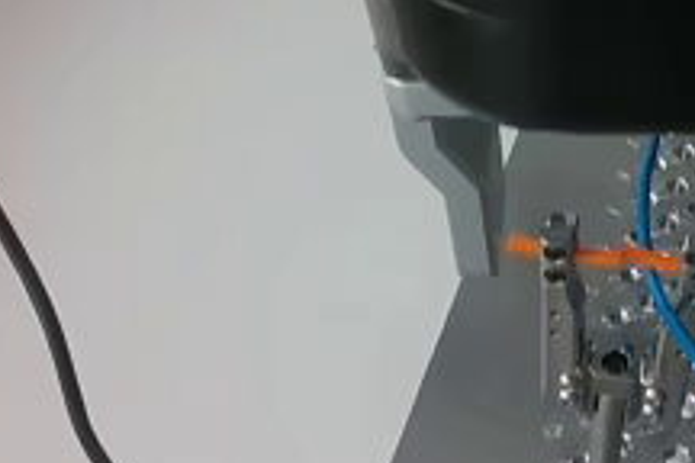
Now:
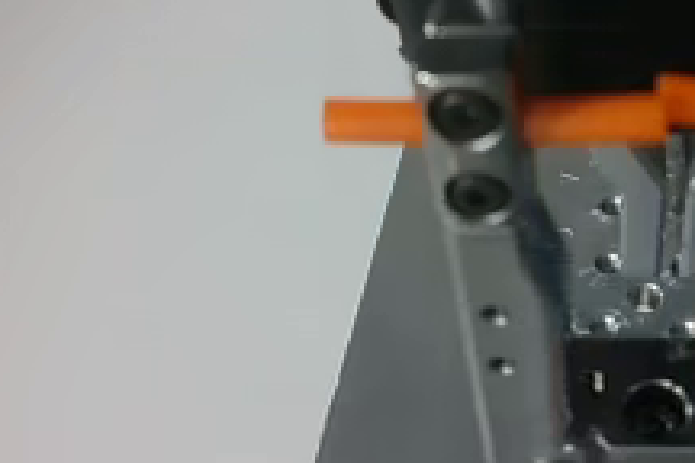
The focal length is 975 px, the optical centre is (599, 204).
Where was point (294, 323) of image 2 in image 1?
[415, 283]
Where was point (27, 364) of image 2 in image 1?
[240, 284]
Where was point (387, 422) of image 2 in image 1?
[472, 357]
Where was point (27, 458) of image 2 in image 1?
[239, 345]
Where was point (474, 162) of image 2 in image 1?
[556, 264]
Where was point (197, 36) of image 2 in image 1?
[364, 62]
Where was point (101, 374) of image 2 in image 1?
[288, 298]
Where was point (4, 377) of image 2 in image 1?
[226, 290]
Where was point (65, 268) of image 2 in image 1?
[267, 222]
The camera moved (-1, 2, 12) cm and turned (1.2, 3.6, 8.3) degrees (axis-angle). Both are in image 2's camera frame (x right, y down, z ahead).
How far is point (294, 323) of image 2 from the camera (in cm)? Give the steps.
Same point in image 1: (415, 283)
Lens distortion: small
Without the rotation = (415, 283) rotated by (-1.2, -3.6, -8.3) degrees = (366, 335)
Shift in x = 366 - 294 = 72 px
Pixels from centre = 366 - 599 = -233 px
Depth = (focal length * move right - pixels from centre * move ahead) / shift = (975 * (-1) - (-233) * 12) / 72 = (-975 - (-2796)) / 72 = 1821 / 72 = 25.3 cm
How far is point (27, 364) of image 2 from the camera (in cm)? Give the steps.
Same point in image 1: (240, 284)
Lens distortion: small
Without the rotation = (240, 284) rotated by (-1.2, -3.6, -8.3) degrees = (185, 364)
Shift in x = 185 - 27 = 158 px
Pixels from centre = 185 - 599 = -414 px
Depth = (focal length * move right - pixels from centre * move ahead) / shift = (975 * (-1) - (-414) * 12) / 158 = (-975 - (-4968)) / 158 = 3993 / 158 = 25.3 cm
